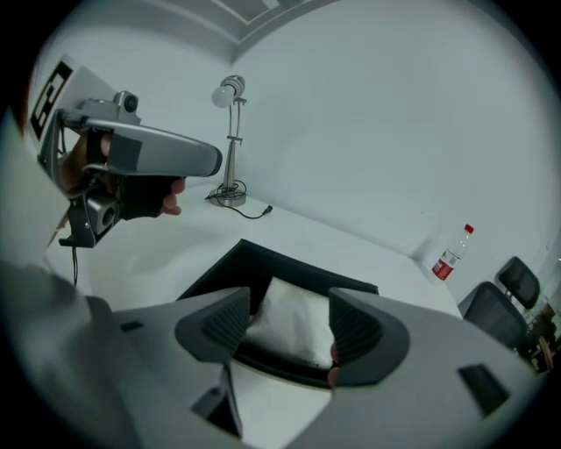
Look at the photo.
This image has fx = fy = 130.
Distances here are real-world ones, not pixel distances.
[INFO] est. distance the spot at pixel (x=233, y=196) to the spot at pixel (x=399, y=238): 65 cm
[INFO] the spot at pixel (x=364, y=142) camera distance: 35 cm
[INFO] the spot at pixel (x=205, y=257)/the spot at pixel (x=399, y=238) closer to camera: The spot at pixel (x=205, y=257)
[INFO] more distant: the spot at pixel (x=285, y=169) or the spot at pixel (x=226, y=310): The spot at pixel (x=285, y=169)
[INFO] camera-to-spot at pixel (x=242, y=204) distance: 52 cm
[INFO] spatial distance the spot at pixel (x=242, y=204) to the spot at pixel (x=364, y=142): 50 cm
